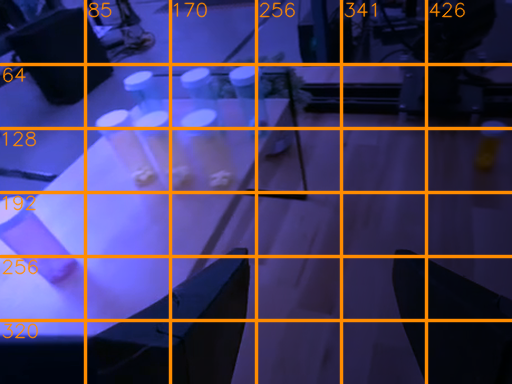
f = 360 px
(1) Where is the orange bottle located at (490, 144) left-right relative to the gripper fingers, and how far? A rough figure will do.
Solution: right by 23 centimeters
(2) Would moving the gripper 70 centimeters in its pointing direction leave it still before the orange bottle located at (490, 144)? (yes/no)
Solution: no
